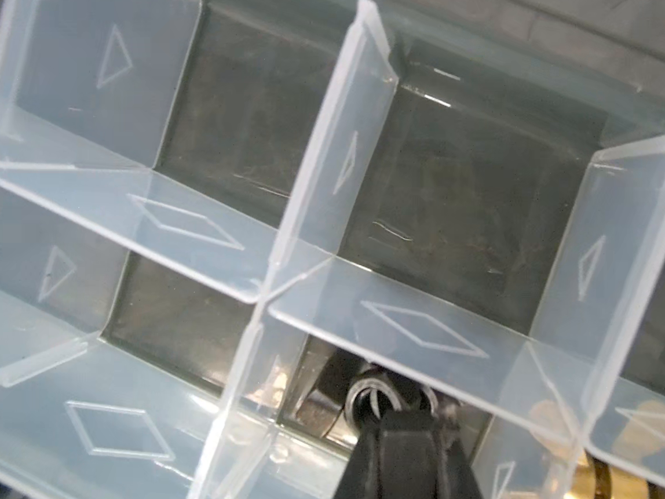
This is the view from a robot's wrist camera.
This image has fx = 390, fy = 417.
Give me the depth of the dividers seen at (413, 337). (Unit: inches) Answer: 3.8
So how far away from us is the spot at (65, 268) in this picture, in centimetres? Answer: 13.8
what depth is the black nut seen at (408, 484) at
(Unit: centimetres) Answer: 8.0
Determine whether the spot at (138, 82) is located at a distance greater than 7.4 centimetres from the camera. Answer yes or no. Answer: Yes
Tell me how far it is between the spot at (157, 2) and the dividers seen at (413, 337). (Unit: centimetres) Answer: 11.8
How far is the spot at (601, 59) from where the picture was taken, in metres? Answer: 0.109
